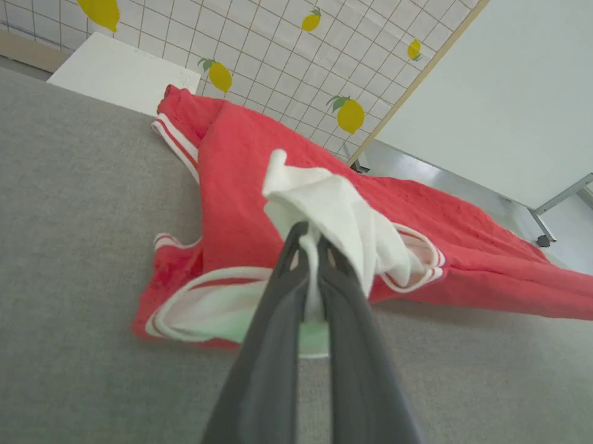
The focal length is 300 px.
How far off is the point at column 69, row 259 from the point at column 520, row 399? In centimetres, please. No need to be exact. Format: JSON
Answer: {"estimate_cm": 34}
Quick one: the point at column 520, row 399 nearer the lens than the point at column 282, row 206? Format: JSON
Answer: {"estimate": false}
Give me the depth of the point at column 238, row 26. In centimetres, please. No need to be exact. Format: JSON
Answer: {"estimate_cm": 60}
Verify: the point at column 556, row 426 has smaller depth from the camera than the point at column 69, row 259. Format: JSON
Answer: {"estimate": false}
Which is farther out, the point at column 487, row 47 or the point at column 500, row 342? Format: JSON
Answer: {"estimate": "point at column 487, row 47"}
